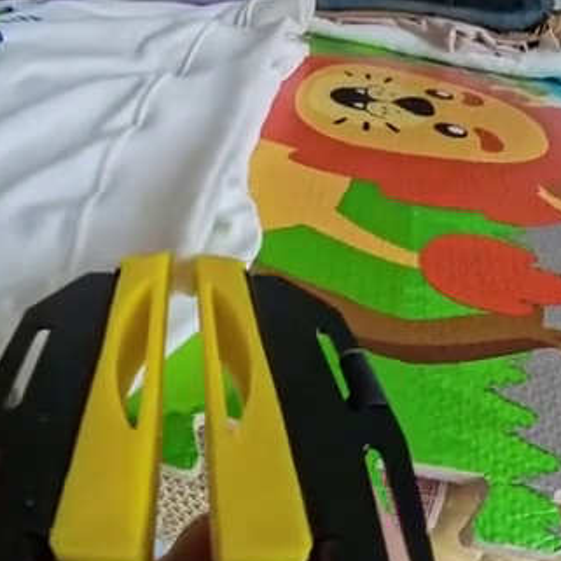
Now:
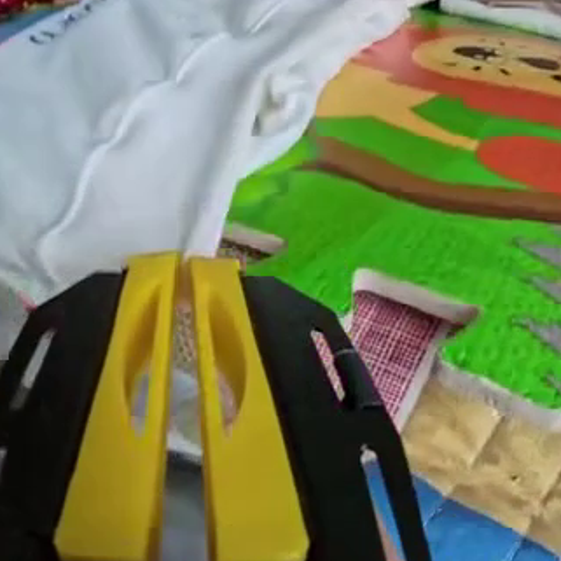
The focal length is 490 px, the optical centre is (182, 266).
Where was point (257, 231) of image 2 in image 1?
hidden
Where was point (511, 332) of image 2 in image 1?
[515, 494]
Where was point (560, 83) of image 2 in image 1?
[445, 136]
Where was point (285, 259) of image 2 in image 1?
hidden
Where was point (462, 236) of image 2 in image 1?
[447, 393]
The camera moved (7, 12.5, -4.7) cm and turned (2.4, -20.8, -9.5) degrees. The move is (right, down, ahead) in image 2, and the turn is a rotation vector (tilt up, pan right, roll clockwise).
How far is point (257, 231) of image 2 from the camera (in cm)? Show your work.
Same point in image 1: hidden, so can't triangulate
Depth by eye ≈ 25.7 cm
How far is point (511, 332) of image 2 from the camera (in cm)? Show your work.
Same point in image 1: (515, 494)
Lens distortion: too large to triangulate
Depth by eye ≈ 17.2 cm
